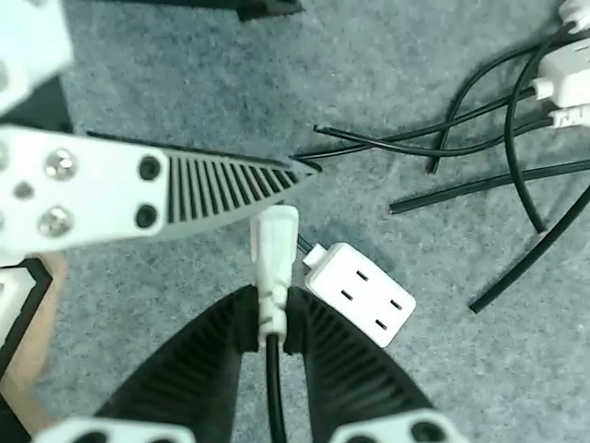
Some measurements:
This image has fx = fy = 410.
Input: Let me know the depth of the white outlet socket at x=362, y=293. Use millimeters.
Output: 193
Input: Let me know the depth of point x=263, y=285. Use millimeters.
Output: 121
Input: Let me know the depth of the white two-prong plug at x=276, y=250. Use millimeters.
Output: 122
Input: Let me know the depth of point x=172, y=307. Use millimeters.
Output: 204
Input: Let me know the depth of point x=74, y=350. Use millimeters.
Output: 200
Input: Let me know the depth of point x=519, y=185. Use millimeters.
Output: 198
